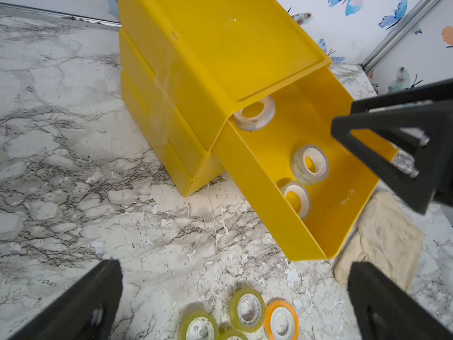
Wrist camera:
What translation, sideways and vertical only, points the jaws at the roll at (247,304) in centimeters? A rough figure will do. Right by 2 centimeters; down by 27 centimeters.
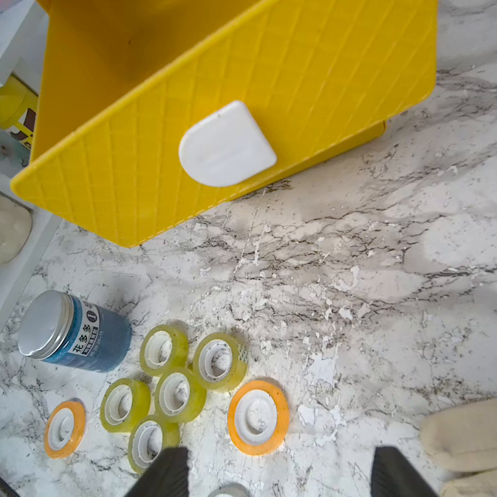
What translation, sideways and vertical only, points the jaws at the yellow plastic drawer at (322,53) in centimeters? A rough figure will do. Right by 2 centimeters; up by 10 centimeters.
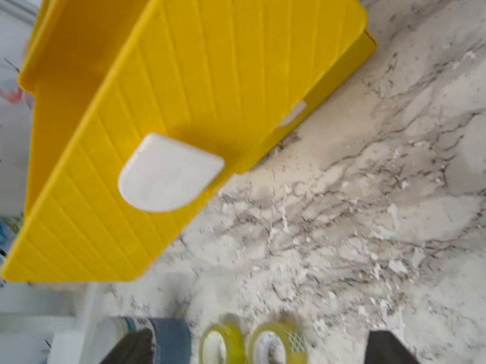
What translation, sideways and vertical only, points the jaws at the yellow plastic drawer at (200,22) in centimeters? A rough figure will do. Left by 2 centimeters; up by 8 centimeters.
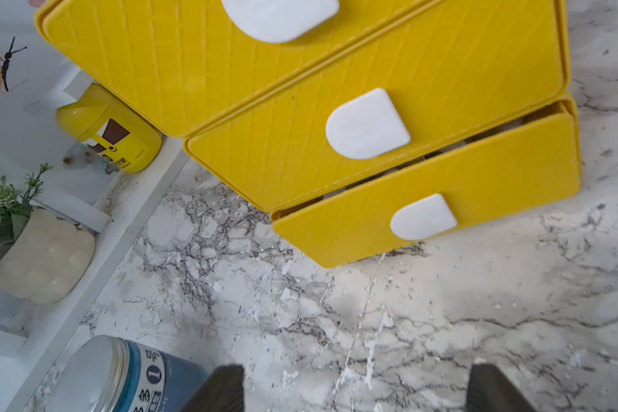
What translation, sideways and vertical only, points the jaws at the drawer at (517,169) in centimeters? A rough figure will do. Right by 9 centimeters; up by 0 centimeters.
